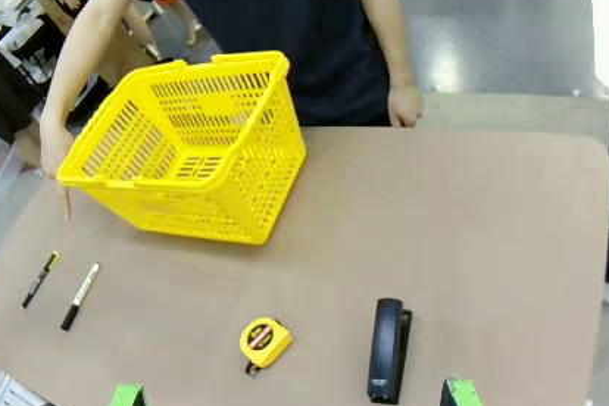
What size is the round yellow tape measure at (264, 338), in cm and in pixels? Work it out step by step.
Physical size ~ 6.0 cm
Edges: (247, 358), (279, 323)
Size in the image = sqrt((279 - 247)**2 + (358 - 323)**2) = 47 px
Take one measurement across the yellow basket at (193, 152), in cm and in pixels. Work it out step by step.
Physical size ~ 27.6 cm
Edges: (174, 233), (193, 66)
Size in the image = sqrt((193 - 174)**2 + (233 - 66)**2) = 168 px
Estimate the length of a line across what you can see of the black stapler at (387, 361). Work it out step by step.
Physical size ~ 11.6 cm
Edges: (382, 402), (395, 300)
Size in the image = sqrt((395 - 382)**2 + (402 - 300)**2) = 103 px
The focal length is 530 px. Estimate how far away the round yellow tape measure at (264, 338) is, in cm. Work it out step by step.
Distance = focal length * physical size / size in the image = 530 * 6.0 / 47 = 67.7 cm
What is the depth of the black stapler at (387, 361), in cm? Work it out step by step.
Distance = focal length * physical size / size in the image = 530 * 11.6 / 103 = 59.7 cm
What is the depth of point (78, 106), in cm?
322.4
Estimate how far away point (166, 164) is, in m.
0.980
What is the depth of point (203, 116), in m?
0.922
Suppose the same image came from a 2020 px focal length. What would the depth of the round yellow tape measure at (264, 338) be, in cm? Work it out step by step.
Distance = focal length * physical size / size in the image = 2020 * 6.0 / 47 = 257.9 cm
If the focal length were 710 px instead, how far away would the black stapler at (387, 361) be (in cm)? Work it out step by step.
Distance = focal length * physical size / size in the image = 710 * 11.6 / 103 = 80.0 cm
